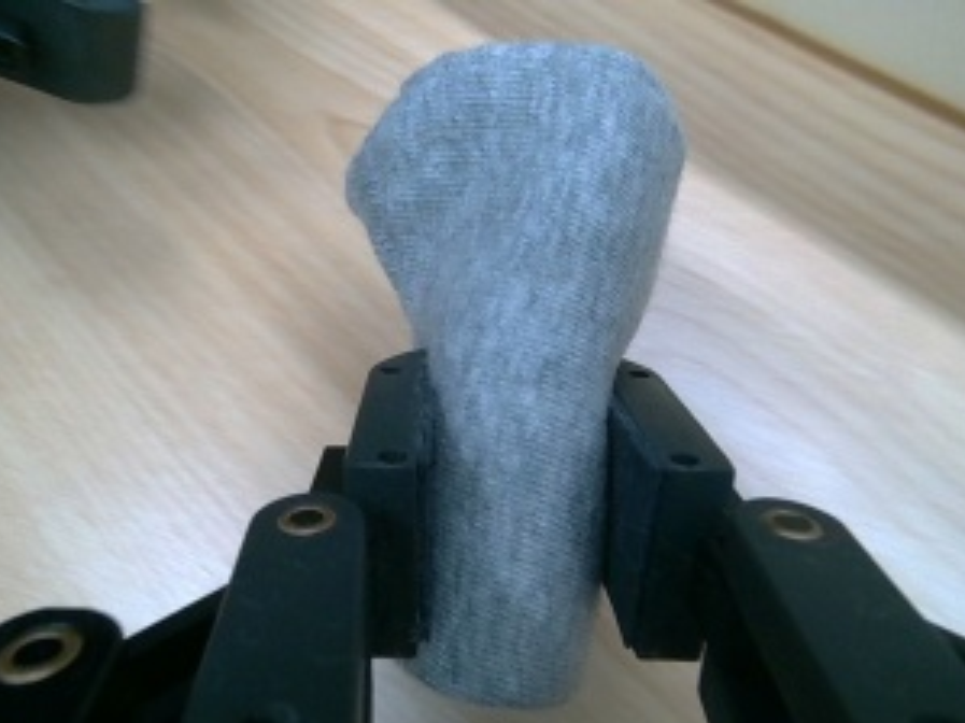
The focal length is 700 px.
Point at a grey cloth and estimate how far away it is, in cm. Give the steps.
Location: (514, 169)
Edges: (416, 673), (540, 43)
Size in pixels = sqrt((540 - 416)^2 + (673 - 43)^2) = 642 px
Physical size: about 7.5 cm
Distance = focal length * physical size / size in pixels = 700 * 7.5 / 642 = 8.2 cm
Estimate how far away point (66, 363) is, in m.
0.154
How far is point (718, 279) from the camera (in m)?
0.141
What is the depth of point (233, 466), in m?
0.138
